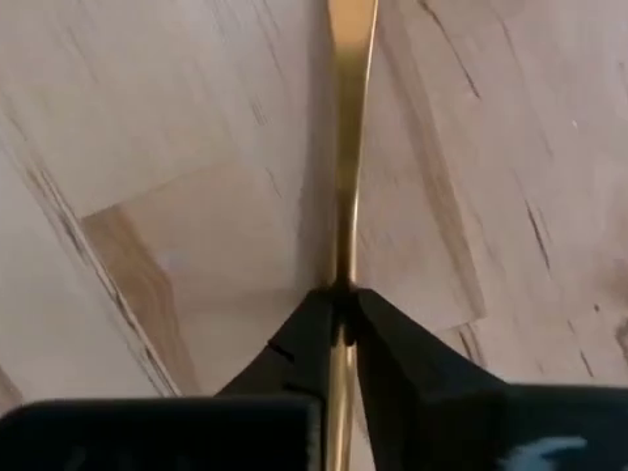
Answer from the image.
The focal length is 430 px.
the spot at pixel x=257, y=42 z-depth ... 90 mm
estimated 3D distance, the spot at pixel x=257, y=42 to the spot at pixel x=124, y=96 ... 32 mm
the spot at pixel x=118, y=255 range from camera ... 104 mm
extra depth of the spot at pixel x=229, y=352 over the spot at pixel x=414, y=378 ... 51 mm
